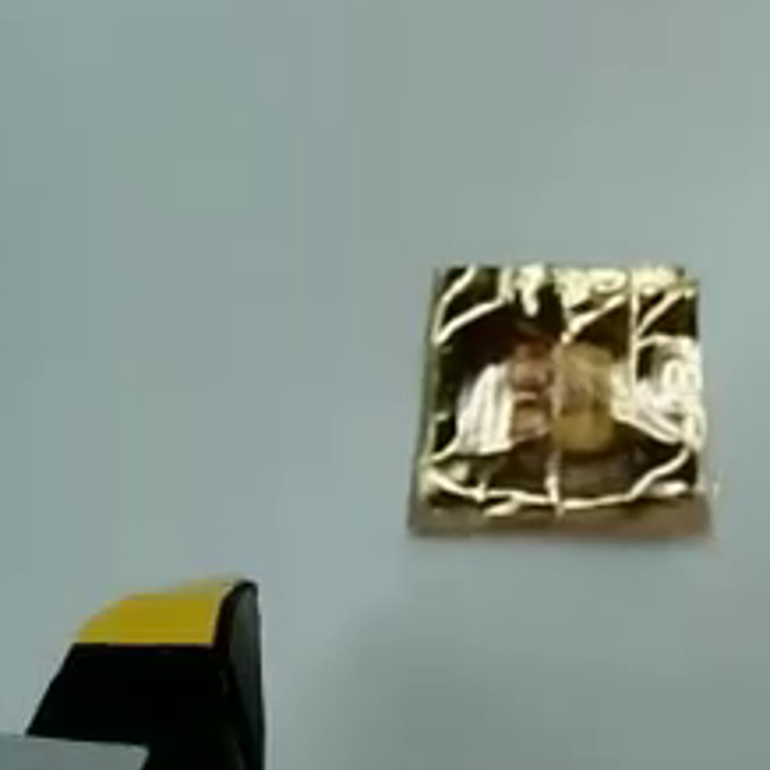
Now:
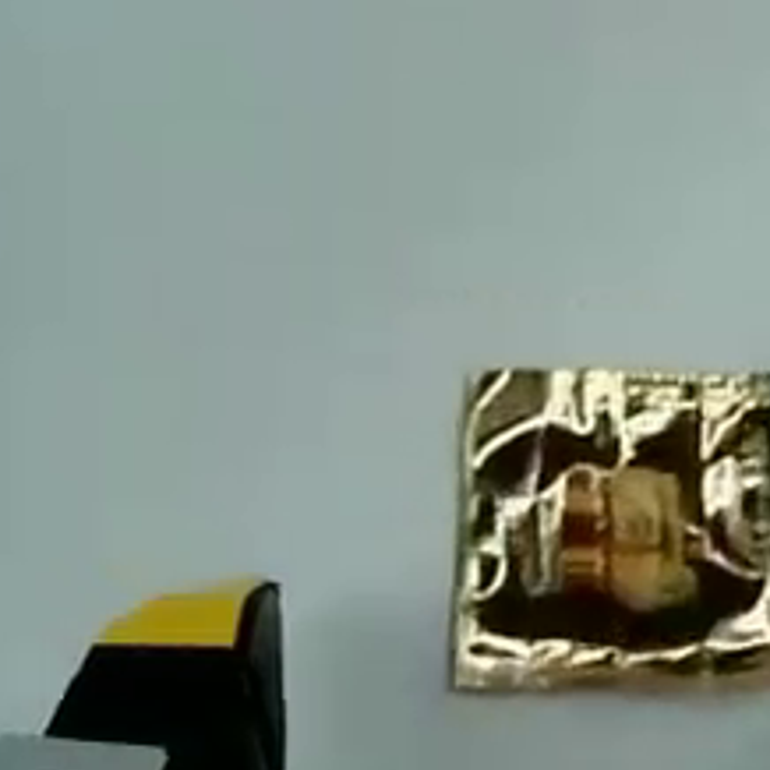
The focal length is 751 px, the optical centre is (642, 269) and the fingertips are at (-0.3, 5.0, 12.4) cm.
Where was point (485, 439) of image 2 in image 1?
[449, 319]
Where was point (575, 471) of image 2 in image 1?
[523, 348]
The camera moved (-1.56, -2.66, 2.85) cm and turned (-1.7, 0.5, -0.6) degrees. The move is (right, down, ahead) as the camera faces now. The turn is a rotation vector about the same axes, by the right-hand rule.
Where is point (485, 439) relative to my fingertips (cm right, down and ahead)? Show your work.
Match in image 1: (449, 319)
Lens distortion: small
Corrected for the turn = (449, 319) rotated by (1.7, -0.5, 0.6) degrees = (442, 295)
Shift in y = 295 - 439 = -144 px
Pixels from centre = 295 - 269 = 26 px
Depth = (focal length * move down - pixels from centre * move ahead) / shift = (751 * (-2.66) - 26 * 2.85) / (-144) = (-1997.66 - 74.1) / (-144) = -2071.76 / (-144) = 14.4 cm
Right of the camera ~ -3.1 cm
Down from the camera ~ 3.4 cm
From the fingertips = (right, down, depth) - fingertips = (-3.1, 3.4, 14.4) - (-0.3, 5.0, 12.4) = (-2.8, -1.6, 2.0) cm
Between the fingers? no
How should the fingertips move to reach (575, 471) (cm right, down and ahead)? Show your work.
Match in image 1: (523, 348)
Lens distortion: small
Corrected for the turn = (523, 348) rotated by (1.7, -0.5, 0.6) degrees = (516, 324)
Shift in y = 324 - 471 = -147 px
Pixels from centre = 324 - 269 = 55 px
Depth = (focal length * move down - pixels from centre * move ahead) / shift = (751 * (-2.66) - 55 * 2.85) / (-147) = (-1997.66 - 156.75) / (-147) = -2154.41 / (-147) = 14.7 cm
Right of the camera ~ -1.4 cm
Down from the camera ~ 4.1 cm
From the fingertips = (right, down, depth) - fingertips = (-1.4, 4.1, 14.7) - (-0.3, 5.0, 12.4) = (-1.1, -0.9, 2.3) cm
Between the fingers? no
